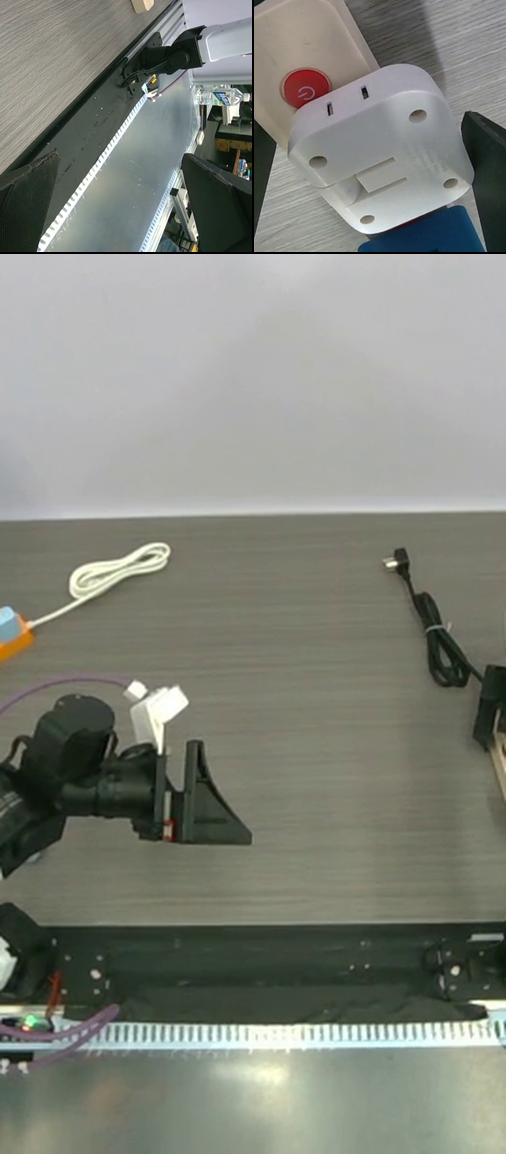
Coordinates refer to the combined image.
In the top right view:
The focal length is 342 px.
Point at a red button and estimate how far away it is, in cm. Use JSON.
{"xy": [304, 90], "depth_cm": 11.4}
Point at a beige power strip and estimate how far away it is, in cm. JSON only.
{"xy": [274, 42], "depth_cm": 10.4}
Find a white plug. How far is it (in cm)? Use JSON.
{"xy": [377, 147], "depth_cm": 10.9}
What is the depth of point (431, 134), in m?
0.11
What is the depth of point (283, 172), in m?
0.18
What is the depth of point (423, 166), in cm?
11.8
